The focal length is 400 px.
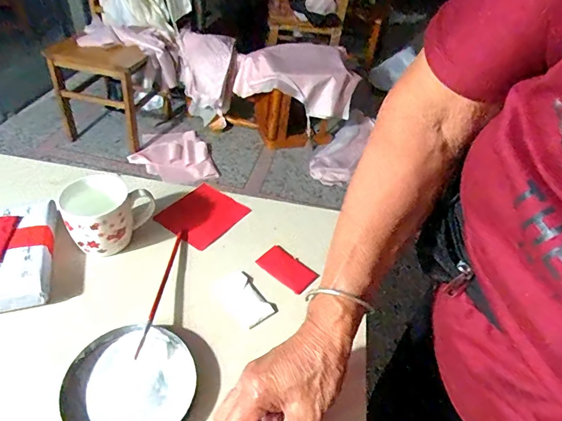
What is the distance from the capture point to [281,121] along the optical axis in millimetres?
1823

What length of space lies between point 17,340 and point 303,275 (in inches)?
13.48

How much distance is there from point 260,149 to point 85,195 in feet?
4.74

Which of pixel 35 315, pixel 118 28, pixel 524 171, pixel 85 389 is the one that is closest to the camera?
pixel 524 171

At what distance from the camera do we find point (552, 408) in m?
0.27

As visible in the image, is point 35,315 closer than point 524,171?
No

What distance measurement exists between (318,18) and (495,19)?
6.907ft

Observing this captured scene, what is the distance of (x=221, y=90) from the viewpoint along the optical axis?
5.628 ft

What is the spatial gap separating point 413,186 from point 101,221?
0.35 meters

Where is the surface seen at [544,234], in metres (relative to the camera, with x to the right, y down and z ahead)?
(0.144, 0.013, 0.228)

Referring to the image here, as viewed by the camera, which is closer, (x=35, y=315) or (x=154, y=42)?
(x=35, y=315)

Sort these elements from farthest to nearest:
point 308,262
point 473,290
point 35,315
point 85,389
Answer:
point 308,262
point 35,315
point 85,389
point 473,290

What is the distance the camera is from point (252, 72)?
172.7cm

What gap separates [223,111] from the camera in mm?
1850

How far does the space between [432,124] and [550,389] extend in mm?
204

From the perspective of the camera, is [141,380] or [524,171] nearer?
[524,171]

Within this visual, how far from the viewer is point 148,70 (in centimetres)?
162.2

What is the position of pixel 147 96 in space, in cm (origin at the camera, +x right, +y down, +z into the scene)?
(-61.9, -52.6, 180.6)

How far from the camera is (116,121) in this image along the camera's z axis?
1.77m

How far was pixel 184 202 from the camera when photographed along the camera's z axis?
0.59m

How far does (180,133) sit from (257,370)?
1.70 metres

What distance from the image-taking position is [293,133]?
6.228 ft

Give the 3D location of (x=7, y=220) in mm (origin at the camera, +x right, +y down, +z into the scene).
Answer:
(-348, 13, 485)
